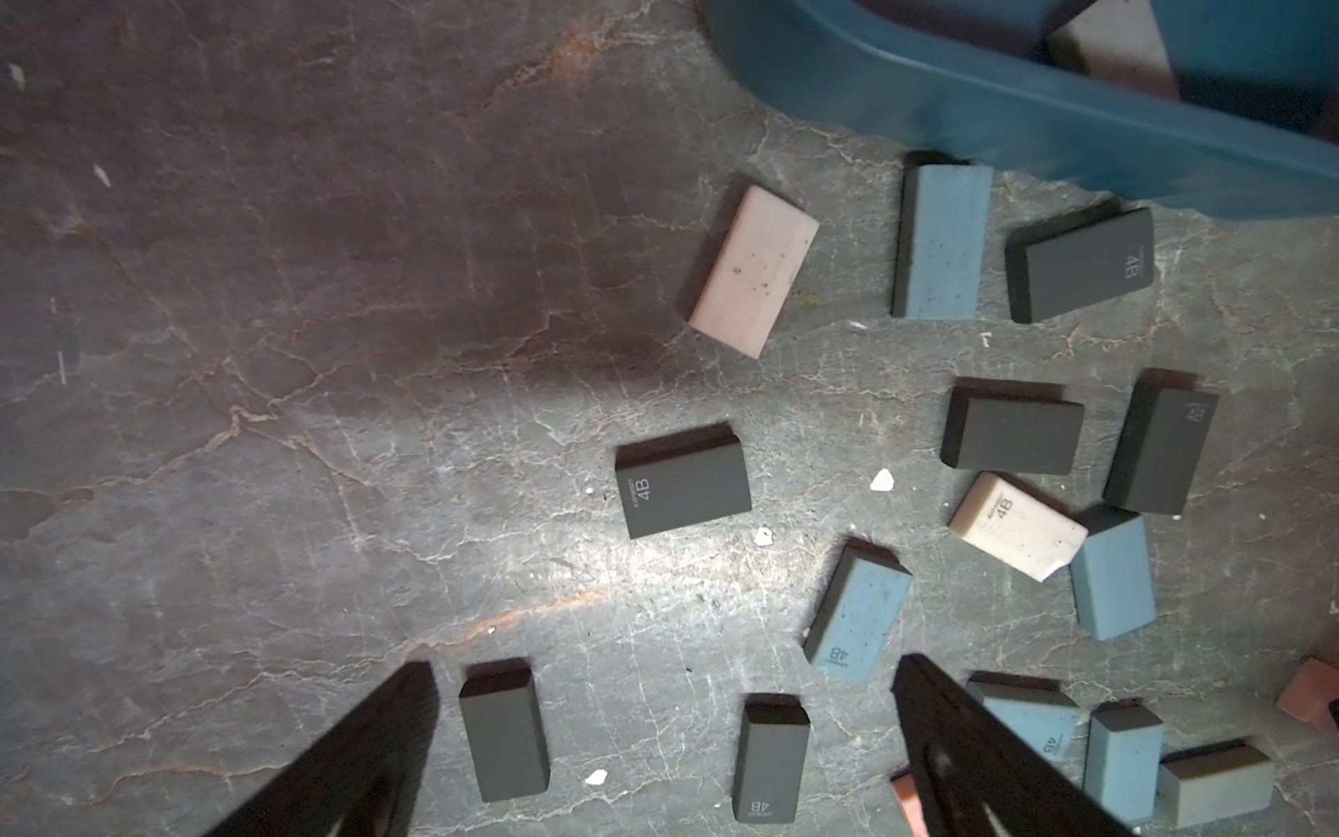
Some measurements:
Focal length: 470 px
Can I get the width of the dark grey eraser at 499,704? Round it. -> 1in
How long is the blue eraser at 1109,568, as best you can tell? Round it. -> 2in
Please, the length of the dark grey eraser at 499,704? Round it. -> 2in
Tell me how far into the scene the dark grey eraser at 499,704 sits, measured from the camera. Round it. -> 7in
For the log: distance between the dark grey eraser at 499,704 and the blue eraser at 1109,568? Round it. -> 9in
